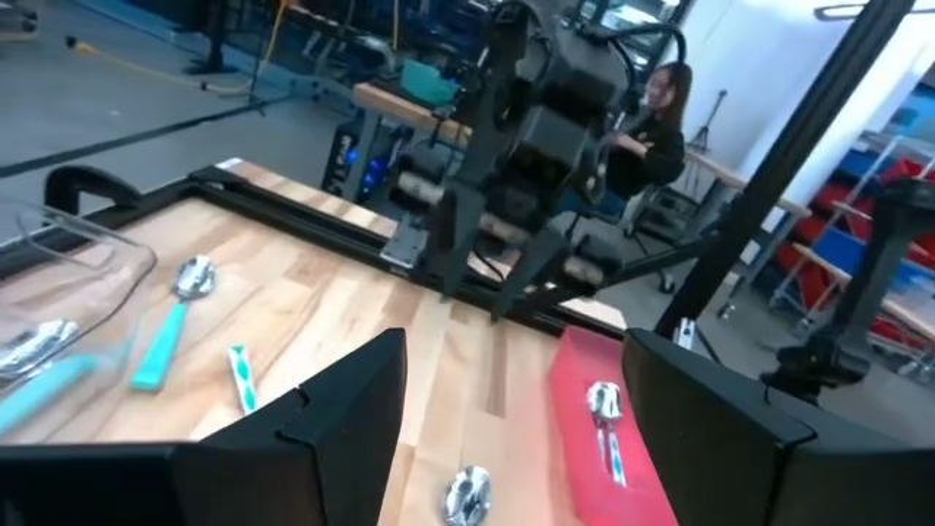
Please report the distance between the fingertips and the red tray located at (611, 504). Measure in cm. approximately 39.0 cm
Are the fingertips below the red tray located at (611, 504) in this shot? no
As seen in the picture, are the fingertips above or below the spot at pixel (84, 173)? below
